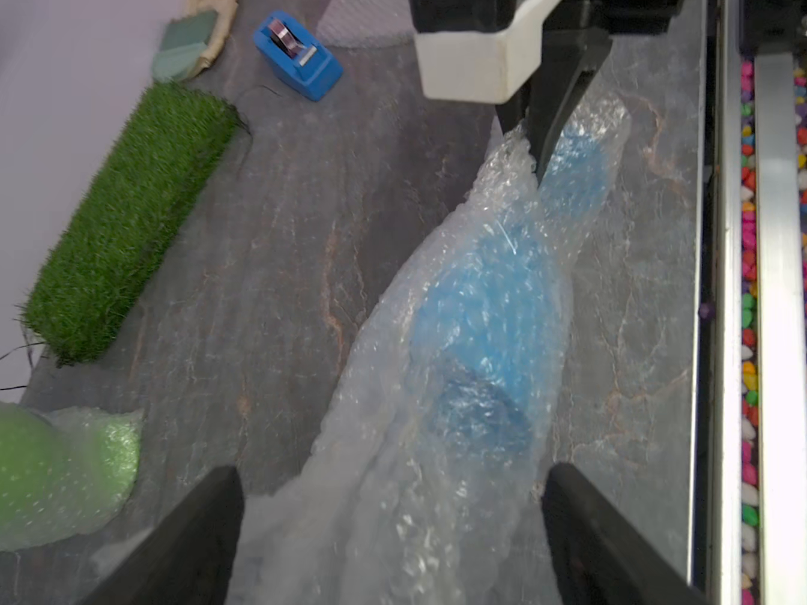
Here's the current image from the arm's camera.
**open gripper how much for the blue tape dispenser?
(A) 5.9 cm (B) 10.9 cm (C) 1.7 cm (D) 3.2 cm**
(A)

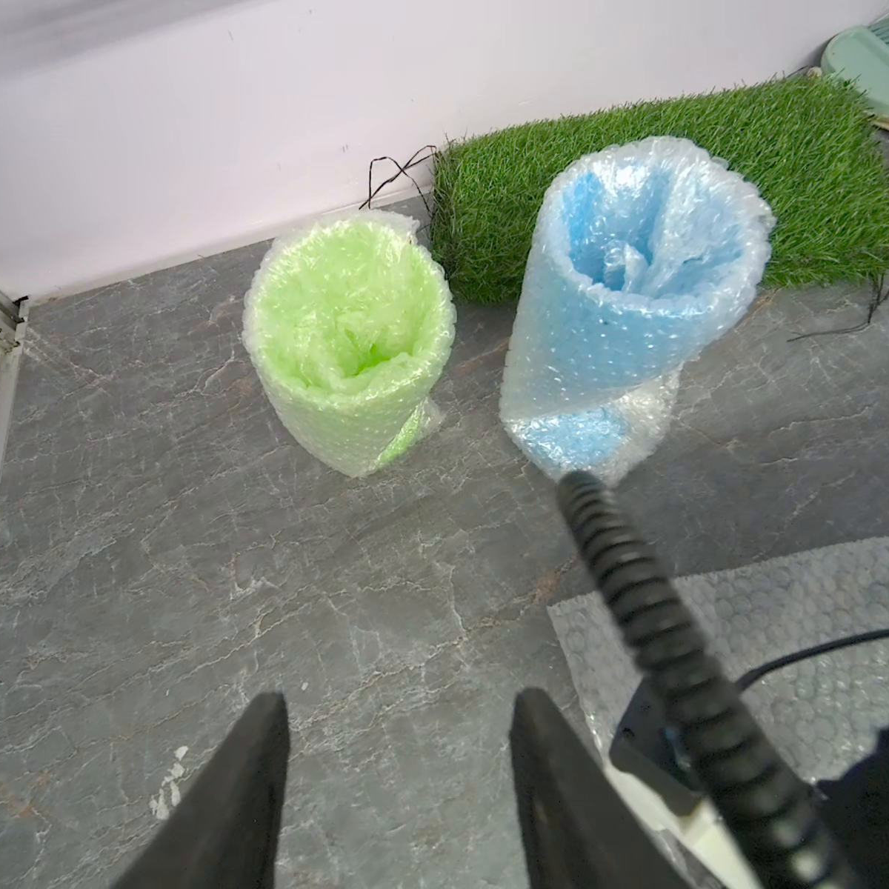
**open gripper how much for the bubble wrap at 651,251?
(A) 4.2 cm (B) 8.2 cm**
(B)

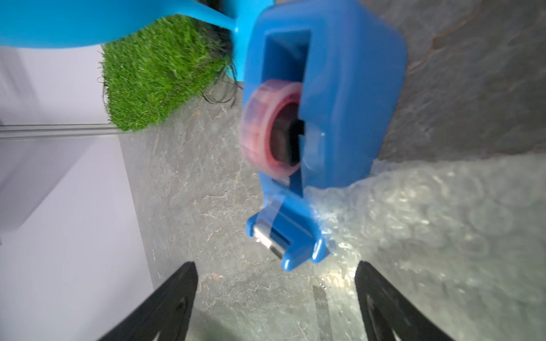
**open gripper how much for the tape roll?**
2.2 cm.

